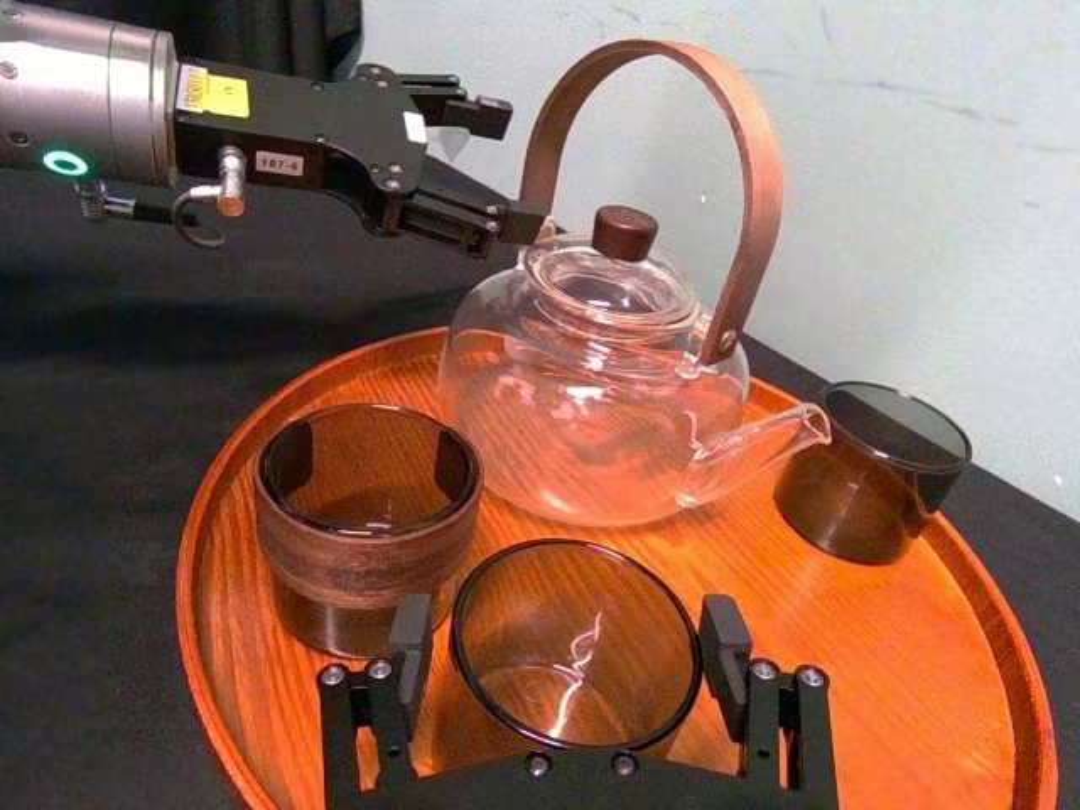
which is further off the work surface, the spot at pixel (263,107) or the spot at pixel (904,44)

spot at pixel (904,44)

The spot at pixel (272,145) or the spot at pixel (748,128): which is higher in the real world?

spot at pixel (748,128)

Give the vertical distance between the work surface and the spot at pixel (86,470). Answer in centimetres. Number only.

0.0

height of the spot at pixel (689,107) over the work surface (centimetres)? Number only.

13.8

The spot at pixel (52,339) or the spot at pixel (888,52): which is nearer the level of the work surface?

spot at pixel (52,339)

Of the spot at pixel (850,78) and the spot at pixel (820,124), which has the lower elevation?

spot at pixel (820,124)

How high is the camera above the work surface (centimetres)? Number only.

20.1

